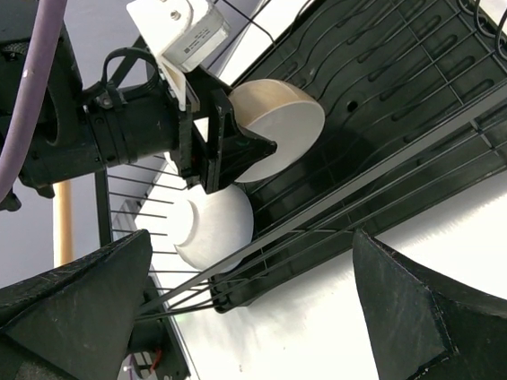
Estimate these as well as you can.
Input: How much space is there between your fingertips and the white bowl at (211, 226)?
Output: 251 millimetres
